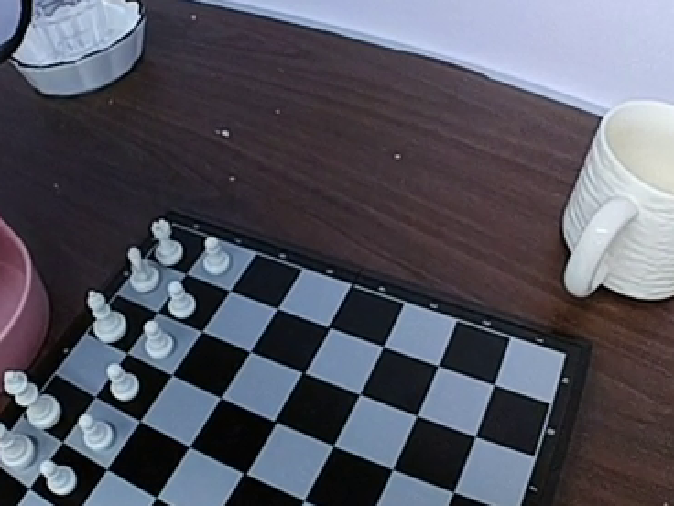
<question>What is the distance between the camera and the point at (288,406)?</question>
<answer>31.2 cm</answer>
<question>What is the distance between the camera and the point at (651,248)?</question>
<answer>32.9 cm</answer>
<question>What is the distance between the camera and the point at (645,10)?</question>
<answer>42.9 cm</answer>
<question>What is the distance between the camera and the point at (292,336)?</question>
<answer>34.0 cm</answer>
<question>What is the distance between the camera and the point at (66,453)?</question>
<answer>29.3 cm</answer>
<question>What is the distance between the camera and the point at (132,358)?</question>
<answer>33.2 cm</answer>
